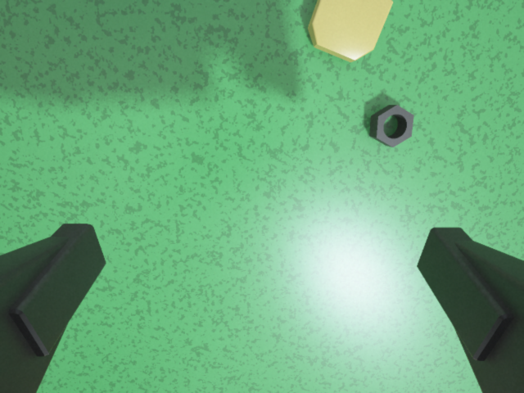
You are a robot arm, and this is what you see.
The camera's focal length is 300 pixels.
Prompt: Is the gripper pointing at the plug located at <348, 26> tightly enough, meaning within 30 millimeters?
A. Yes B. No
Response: B.

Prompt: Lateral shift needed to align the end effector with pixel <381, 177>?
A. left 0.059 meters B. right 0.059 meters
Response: B.

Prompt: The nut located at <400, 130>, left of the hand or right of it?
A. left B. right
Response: B.

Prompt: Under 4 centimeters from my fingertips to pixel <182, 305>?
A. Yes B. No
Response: B.

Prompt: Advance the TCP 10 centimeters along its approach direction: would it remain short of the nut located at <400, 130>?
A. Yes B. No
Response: B.

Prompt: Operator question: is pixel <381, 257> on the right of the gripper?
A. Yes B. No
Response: A.

